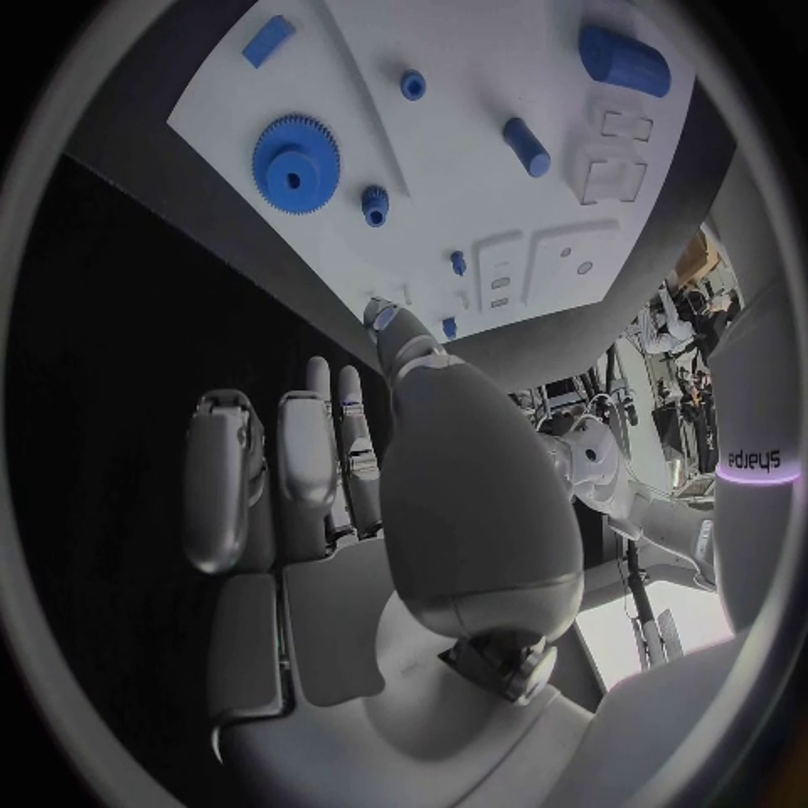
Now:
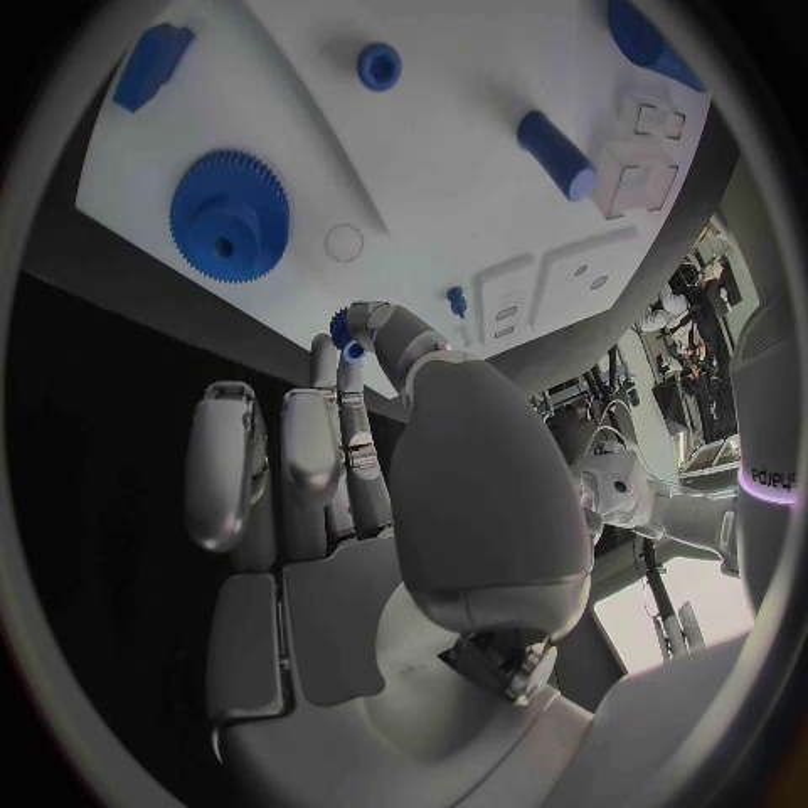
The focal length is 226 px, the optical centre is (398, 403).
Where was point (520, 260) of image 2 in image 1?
[512, 235]
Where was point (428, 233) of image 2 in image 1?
[438, 200]
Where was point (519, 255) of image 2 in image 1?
[510, 230]
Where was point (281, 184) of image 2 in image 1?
[338, 147]
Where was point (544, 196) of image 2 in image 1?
[529, 182]
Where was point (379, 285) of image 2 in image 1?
[398, 239]
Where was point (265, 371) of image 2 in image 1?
[291, 306]
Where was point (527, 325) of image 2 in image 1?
[521, 301]
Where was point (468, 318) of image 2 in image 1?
[468, 284]
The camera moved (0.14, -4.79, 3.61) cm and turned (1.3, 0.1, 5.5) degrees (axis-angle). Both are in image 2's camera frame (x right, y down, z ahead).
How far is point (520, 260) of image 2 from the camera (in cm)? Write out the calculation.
Same point in image 1: (512, 235)
Lens distortion: too large to triangulate
Depth by eye ~ 15.3 cm
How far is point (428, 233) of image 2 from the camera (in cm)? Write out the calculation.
Same point in image 1: (438, 200)
Lens distortion: too large to triangulate
Depth by eye ~ 11.8 cm
